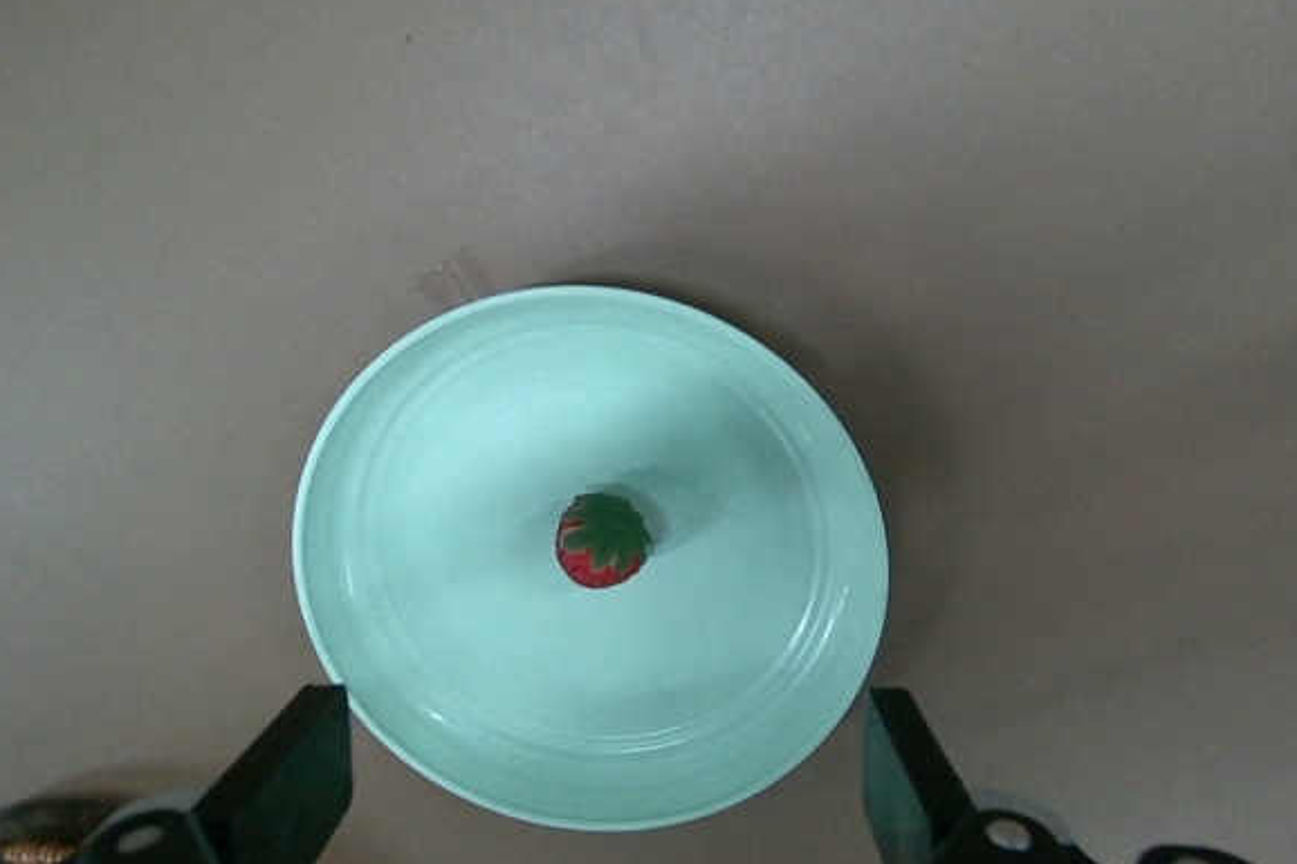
Operator: Could the robot's hand more easily wrap fully around the plate at pixel (645, 703) than around the strawberry at pixel (604, 537)?
Robot: no
Operator: If someone wrote a plus sign in front of their answer for the length of the plate at pixel (645, 703) minus the length of the strawberry at pixel (604, 537), did they err?
Robot: no
